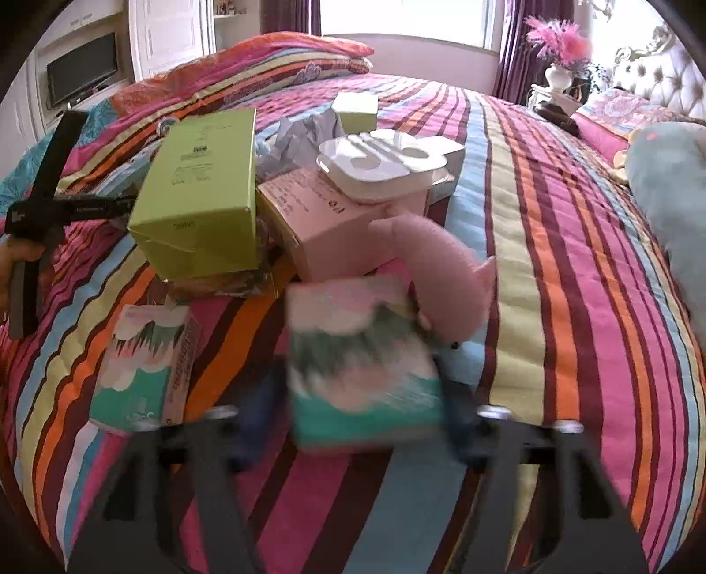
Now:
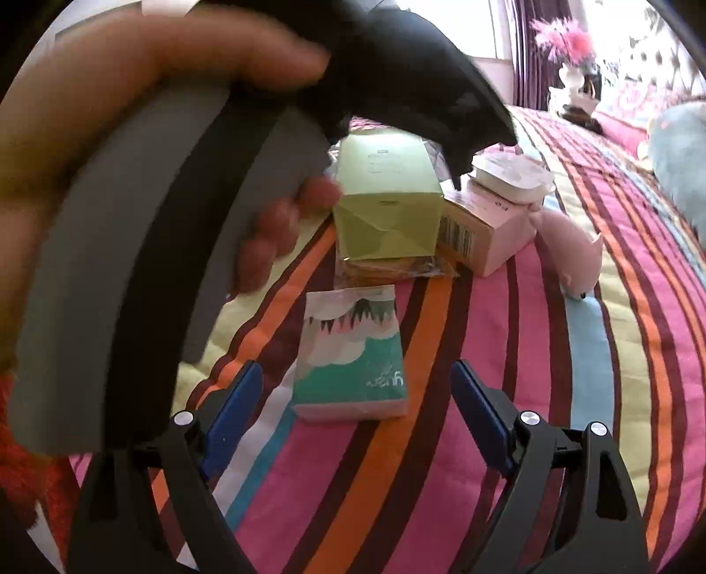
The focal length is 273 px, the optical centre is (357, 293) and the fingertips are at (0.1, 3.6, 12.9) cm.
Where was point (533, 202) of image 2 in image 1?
[391, 201]
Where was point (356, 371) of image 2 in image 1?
[122, 401]
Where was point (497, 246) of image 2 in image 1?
[323, 260]
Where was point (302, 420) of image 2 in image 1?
[108, 432]
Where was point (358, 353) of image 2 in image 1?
[128, 384]
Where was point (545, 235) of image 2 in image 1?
[399, 252]
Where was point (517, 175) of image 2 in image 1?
[376, 161]
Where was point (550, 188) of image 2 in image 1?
[432, 180]
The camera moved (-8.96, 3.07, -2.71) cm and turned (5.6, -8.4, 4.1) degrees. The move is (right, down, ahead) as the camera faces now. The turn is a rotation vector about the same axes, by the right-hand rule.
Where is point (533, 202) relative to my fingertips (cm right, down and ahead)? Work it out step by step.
Match in image 1: (391, 201)
Lens distortion: too large to triangulate
Depth: about 15.4 cm
Right of the camera: about 12.3 cm
Down from the camera: about -6.3 cm
Offset = (right, down, depth) - fingertips = (12.3, -6.3, 15.4) - (0.1, 3.6, 12.9) = (12.2, -9.9, 2.5) cm
Between the fingers? no
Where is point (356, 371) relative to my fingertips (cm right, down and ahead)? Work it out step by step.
Match in image 1: (122, 401)
Lens distortion: too large to triangulate
Depth: about 12.5 cm
Right of the camera = (x - centre x) * depth / focal length = (356 - 357) * 12.5 / 273 = 0.0 cm
Down from the camera = (y - centre y) * depth / focal length = (371 - 293) * 12.5 / 273 = 3.6 cm
Offset = (right, down, depth) - fingertips = (0.0, 3.6, 12.5) - (0.1, 3.6, 12.9) = (-0.1, 0.0, -0.4) cm
Between the fingers? yes
